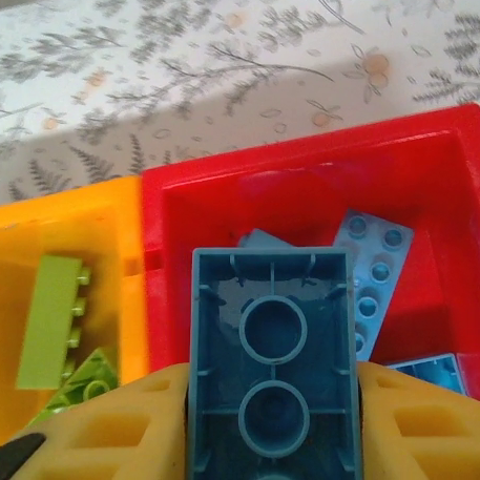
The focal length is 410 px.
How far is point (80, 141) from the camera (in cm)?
25.9
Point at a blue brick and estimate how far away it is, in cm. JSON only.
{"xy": [376, 243], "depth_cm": 17.9}
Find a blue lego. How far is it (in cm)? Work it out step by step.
Position in the image: (274, 405)
Endpoints: (191, 363), (355, 363)
Apparent size = 355 - 191 = 164 px
Actual size ≈ 3.0 cm
Depth = focal length * actual size / apparent size = 410 * 3.0 / 164 = 7.5 cm
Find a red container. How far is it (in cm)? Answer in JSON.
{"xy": [423, 172], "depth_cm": 15.4}
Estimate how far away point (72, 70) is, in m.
0.273
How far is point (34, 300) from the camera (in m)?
0.198
